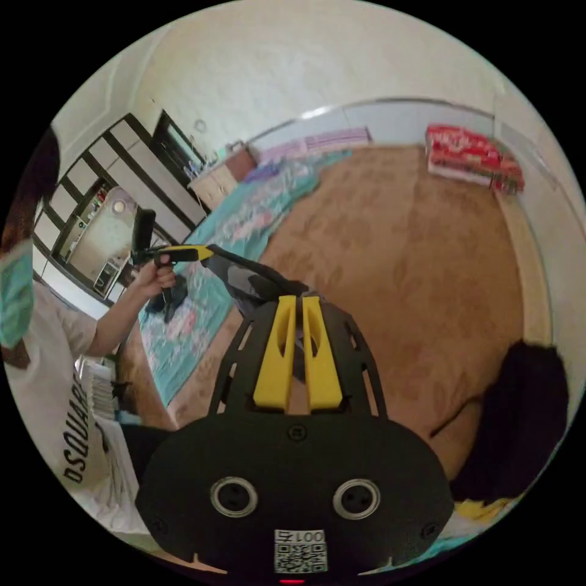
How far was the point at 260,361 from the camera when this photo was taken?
73 millimetres

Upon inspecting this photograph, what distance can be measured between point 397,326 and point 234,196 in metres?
1.362

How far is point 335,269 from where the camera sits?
1.398 ft

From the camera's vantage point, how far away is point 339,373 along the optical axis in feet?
0.223

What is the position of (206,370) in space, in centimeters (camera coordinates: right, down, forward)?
(-25.9, 20.8, 43.6)

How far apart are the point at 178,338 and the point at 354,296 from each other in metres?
0.637

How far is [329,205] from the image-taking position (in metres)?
0.573

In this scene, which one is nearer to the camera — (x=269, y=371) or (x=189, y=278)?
(x=269, y=371)

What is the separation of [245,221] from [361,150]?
31.85 inches

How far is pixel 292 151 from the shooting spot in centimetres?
107.2

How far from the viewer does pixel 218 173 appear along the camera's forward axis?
1271 mm

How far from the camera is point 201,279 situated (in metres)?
0.687

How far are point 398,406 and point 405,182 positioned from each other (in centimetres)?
70.1

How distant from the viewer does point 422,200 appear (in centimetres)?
40.2

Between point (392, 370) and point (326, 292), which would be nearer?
point (392, 370)

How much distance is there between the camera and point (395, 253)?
14.54 inches

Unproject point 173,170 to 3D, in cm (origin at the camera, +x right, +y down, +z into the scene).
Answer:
(-198.4, -209.3, 191.2)

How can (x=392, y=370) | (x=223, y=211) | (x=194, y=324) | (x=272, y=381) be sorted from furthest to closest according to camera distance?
(x=223, y=211), (x=194, y=324), (x=392, y=370), (x=272, y=381)

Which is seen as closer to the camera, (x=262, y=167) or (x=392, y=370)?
(x=392, y=370)

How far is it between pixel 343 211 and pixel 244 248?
1.283 feet

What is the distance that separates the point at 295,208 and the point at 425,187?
1.685ft

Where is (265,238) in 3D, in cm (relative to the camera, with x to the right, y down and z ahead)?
(-11.0, -22.7, 61.9)

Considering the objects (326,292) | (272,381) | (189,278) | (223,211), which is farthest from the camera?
(223,211)
